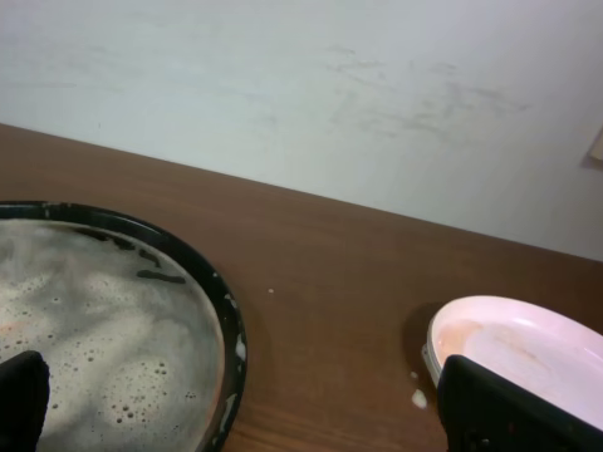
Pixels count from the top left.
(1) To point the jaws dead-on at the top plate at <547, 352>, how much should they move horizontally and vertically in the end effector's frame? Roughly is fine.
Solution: Right 28 cm / down 19 cm.
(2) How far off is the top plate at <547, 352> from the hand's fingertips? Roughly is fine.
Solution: 40 cm.
